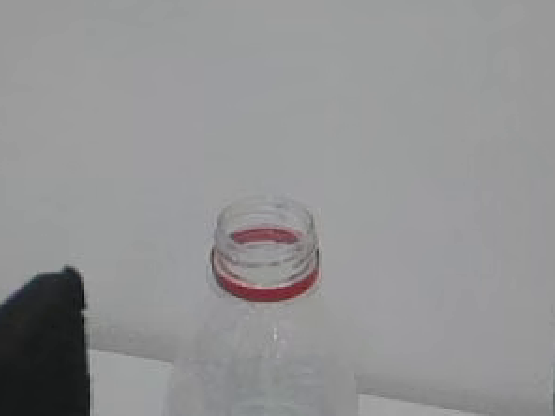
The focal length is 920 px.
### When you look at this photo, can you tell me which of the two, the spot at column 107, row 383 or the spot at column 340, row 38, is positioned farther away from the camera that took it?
spot at column 107, row 383

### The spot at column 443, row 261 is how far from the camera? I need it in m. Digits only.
0.467

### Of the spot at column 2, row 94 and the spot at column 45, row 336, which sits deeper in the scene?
spot at column 2, row 94

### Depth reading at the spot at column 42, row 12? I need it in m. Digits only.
0.433

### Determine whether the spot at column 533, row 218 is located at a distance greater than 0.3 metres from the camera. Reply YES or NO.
YES

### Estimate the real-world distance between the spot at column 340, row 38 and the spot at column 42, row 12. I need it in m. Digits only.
0.143

